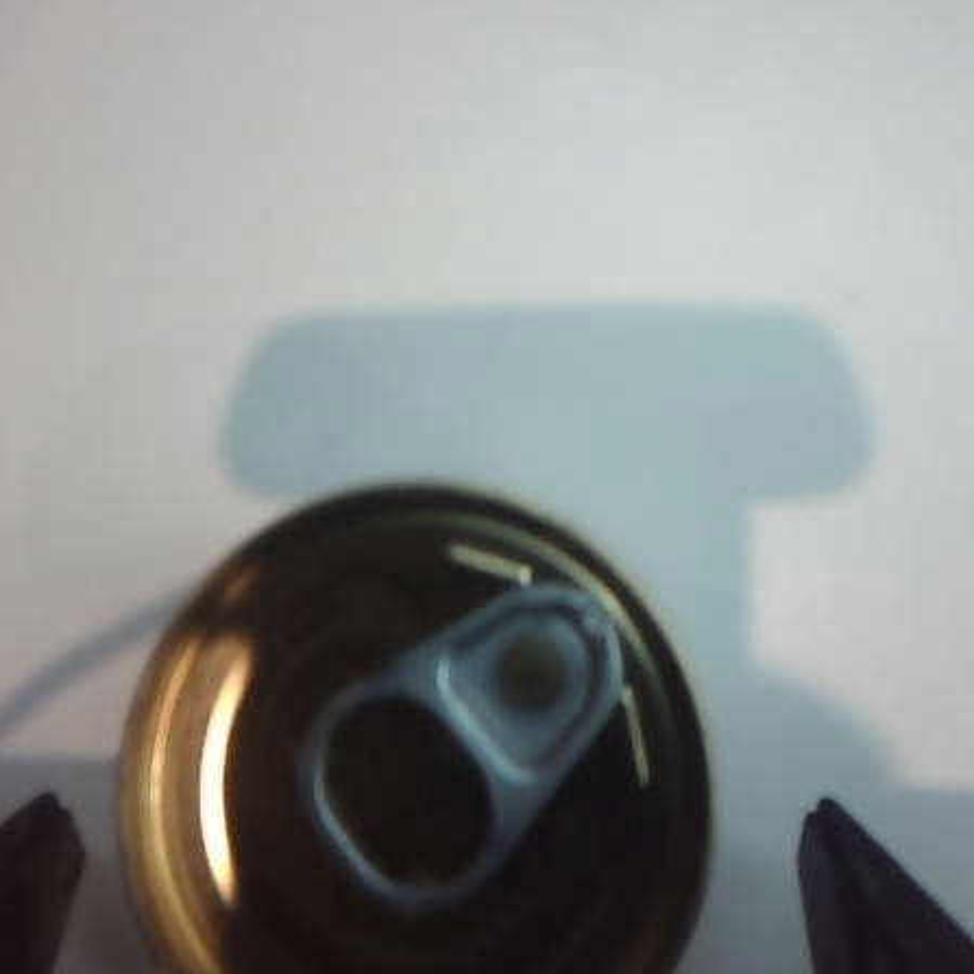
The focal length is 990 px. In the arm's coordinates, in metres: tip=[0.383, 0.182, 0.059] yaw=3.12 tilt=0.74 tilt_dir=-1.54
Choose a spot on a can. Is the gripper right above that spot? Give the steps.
Can: pixel (402, 626)
Spot straight below the gripper: (440, 833)
Offset right in the picture ≈ -0.003 m
Offset up in the picture ≈ 0.020 m
Picture right, in the arm's axes = (cos(yaw), sin(yaw)) = (cos(3.12), sin(3.12)) = (-1.000, 0.022)
Picture up, in the arm's axes = (-sin(yaw), cos(yaw)) = (-0.022, -1.000)
Move = offset right × picture right + offset up × picture up = -0.003 × (-1.000, 0.022) + 0.020 × (-0.022, -1.000) = (0.003, -0.020) m
Target = tip + move = (0.383, 0.182) + (0.003, -0.020) = (0.386, 0.162) m
Length of the move = √(0.003² + (-0.020)²) = 0.02022 m
Lined up (within 0.02 m)? 0.02022 ≥ 0.02, so no
